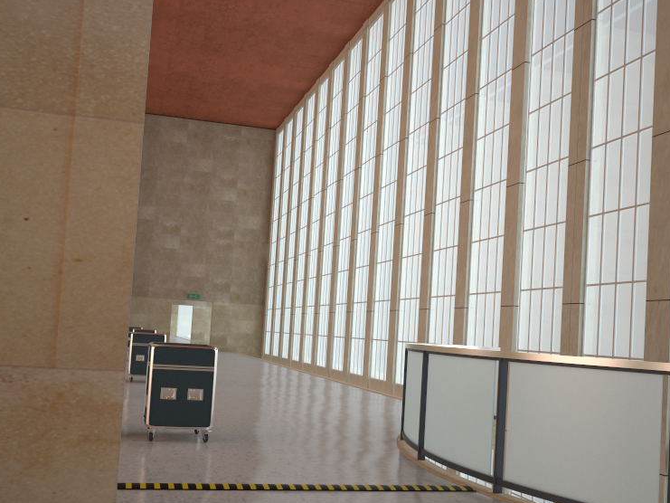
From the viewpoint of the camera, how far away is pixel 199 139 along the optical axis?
61135 millimetres

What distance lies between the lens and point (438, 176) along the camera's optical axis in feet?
96.0

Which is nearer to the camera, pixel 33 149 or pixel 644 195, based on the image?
pixel 33 149

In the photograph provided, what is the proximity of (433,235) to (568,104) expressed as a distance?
9125mm

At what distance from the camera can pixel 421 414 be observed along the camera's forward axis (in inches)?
475

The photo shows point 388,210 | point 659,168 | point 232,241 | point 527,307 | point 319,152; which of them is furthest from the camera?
point 232,241

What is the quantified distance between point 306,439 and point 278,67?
1457 inches

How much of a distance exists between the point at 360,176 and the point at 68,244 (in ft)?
108

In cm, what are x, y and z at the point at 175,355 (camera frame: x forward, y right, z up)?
(1267, -253, -166)

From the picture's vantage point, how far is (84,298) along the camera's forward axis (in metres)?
6.51

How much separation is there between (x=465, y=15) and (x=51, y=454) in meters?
24.8

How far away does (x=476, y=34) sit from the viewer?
2674 centimetres

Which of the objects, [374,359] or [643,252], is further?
[374,359]

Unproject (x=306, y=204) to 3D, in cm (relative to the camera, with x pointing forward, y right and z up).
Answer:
(5045, -181, 291)

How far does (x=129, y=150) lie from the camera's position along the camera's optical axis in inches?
264

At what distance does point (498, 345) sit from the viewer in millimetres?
23110

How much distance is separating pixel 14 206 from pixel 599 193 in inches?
611

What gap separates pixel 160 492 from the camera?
873 centimetres

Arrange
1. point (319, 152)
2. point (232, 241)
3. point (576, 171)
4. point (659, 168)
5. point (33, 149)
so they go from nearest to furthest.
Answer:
point (33, 149) < point (659, 168) < point (576, 171) < point (319, 152) < point (232, 241)

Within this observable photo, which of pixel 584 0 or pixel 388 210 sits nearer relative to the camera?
pixel 584 0

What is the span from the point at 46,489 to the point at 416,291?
80.7 ft

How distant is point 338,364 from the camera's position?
39976 millimetres

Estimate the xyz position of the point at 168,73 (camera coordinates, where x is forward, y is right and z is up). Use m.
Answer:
(50.35, -10.33, 11.01)
